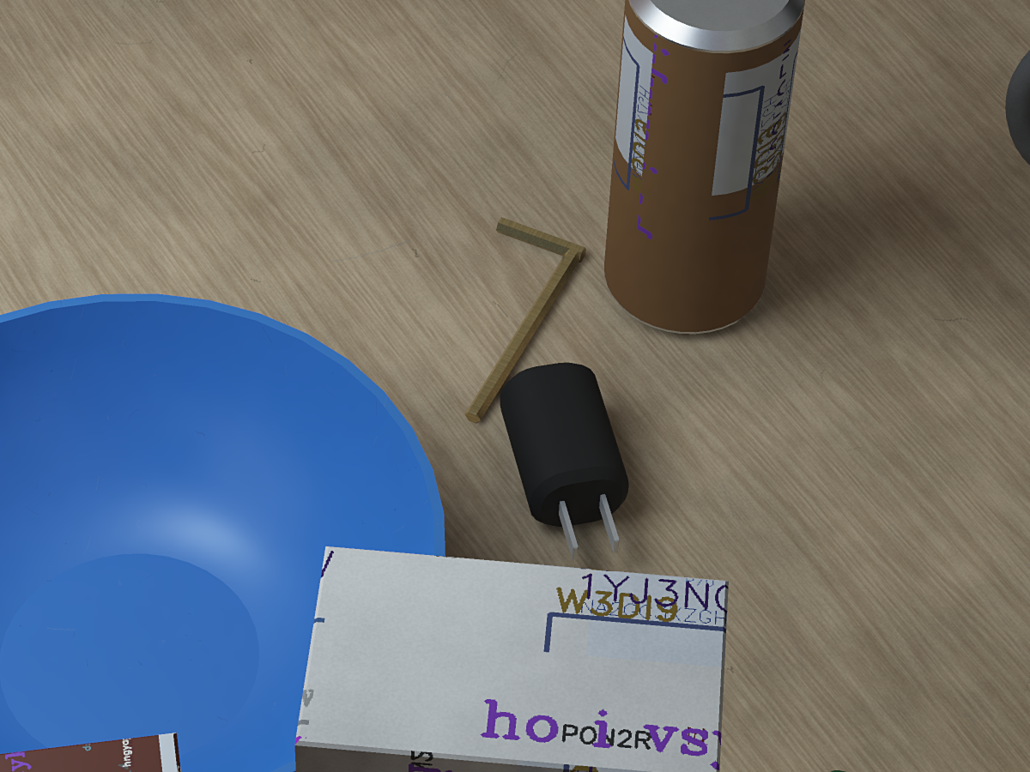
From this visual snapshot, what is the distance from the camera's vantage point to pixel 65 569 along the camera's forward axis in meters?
0.91

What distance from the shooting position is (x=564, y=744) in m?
0.68

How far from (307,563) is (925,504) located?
19.4 cm

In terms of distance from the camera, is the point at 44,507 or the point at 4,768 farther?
the point at 44,507

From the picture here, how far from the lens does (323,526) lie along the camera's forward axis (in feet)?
2.94

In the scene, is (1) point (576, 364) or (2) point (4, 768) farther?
(1) point (576, 364)

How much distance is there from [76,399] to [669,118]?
0.20 metres

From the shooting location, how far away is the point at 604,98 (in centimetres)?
104.6

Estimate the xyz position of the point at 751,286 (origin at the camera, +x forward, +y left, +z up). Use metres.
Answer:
(0.968, -0.076, 0.032)

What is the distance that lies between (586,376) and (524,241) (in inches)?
3.28

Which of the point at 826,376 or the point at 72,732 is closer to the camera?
the point at 72,732

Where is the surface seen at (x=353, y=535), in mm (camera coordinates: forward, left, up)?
(889, 48, -44)

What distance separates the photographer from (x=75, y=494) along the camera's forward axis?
913mm

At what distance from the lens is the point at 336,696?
690 mm

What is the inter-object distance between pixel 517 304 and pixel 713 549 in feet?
0.38

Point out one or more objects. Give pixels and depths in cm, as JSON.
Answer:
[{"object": "can", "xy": [698, 157], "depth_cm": 91.0}]

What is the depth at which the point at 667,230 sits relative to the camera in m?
0.94

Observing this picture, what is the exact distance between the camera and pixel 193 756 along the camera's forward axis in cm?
86.3
